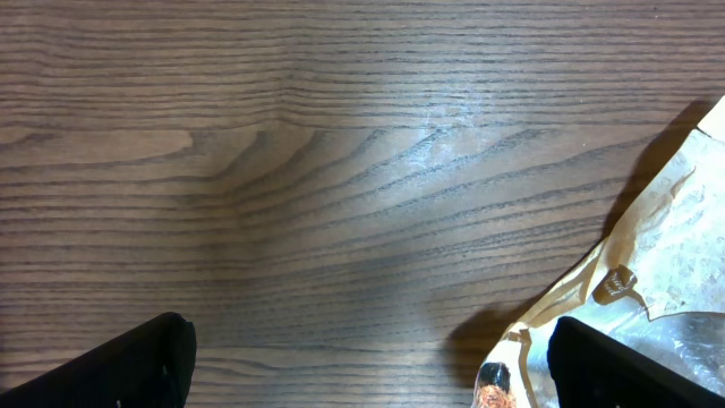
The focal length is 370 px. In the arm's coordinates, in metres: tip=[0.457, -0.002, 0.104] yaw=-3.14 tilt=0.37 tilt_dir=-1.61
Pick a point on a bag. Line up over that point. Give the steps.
Bag: at (670, 249)
Where the gripper would land: (358, 248)
Error right in the image ≈ 0.168 m
Error up in the image ≈ 0.003 m
Image right, in the arm's axes = (cos(yaw), sin(yaw)) = (cos(-3.14), sin(-3.14)) = (-1.000, -0.002)
Image up, in the arm's axes = (-sin(yaw), cos(yaw)) = (0.002, -1.000)
Move = error right × image right + error up × image up = 0.168 × (-1.000, -0.002) + 0.003 × (0.002, -1.000) = (-0.168, -0.003) m
New position = tip + move = (0.457, -0.002) + (-0.168, -0.003) = (0.289, -0.005) m
Distance to move = √((-0.168)² + (-0.003)²) = 0.168 m
Lined up before the move (within 0.02 m)? 0.168 ≥ 0.02, so no
